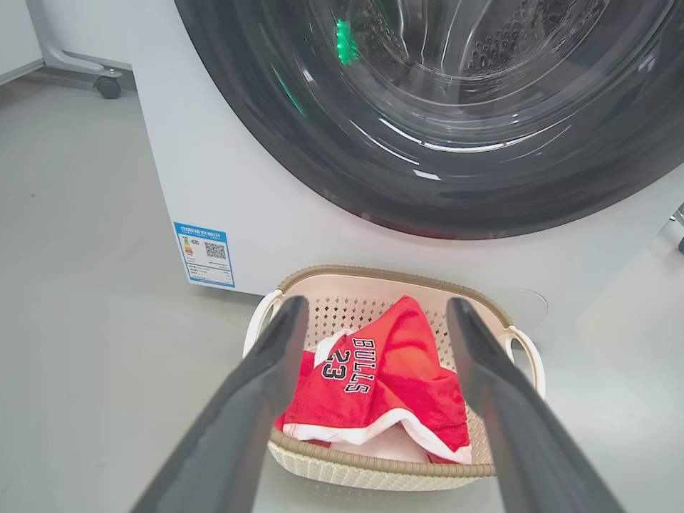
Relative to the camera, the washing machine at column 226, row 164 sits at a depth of 35 cm.
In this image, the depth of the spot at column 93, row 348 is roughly 45 cm.
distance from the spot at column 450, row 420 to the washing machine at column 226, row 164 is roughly 34 cm
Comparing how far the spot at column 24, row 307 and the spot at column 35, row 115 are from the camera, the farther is the spot at column 35, row 115.
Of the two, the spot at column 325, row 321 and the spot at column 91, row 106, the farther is the spot at column 91, row 106.
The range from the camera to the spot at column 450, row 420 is 35 cm.
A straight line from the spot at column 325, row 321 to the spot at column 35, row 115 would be 79 cm long.
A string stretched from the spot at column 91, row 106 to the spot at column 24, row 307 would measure 57 cm.
